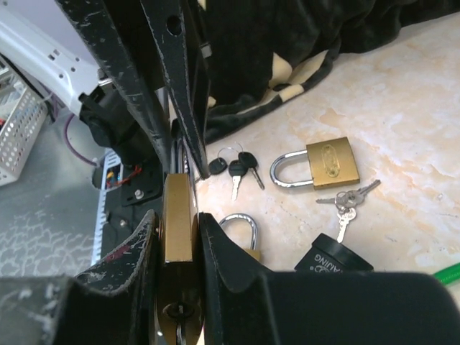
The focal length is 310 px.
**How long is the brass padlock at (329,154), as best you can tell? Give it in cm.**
around 9.9cm

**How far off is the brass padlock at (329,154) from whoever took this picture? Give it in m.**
around 0.379m

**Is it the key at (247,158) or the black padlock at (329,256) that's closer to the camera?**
the black padlock

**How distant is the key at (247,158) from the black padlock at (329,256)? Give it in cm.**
around 18.0cm

